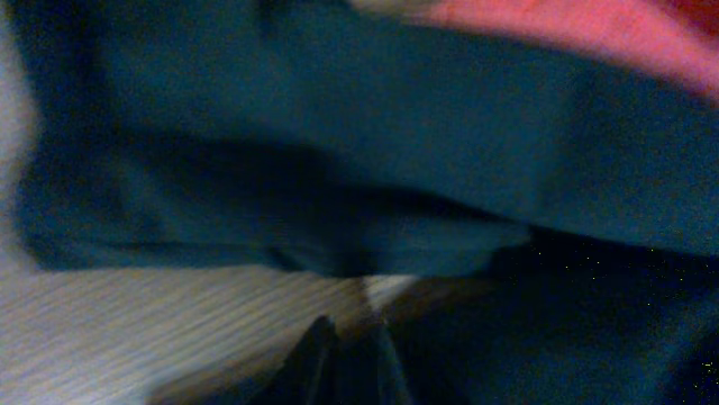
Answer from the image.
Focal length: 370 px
The forward distance from the fingertips along the approach axis to the red garment at pixel <653, 35> is 2 inches.
The lateral move that lines the hand up with the red garment at pixel <653, 35> is 3 inches to the right.
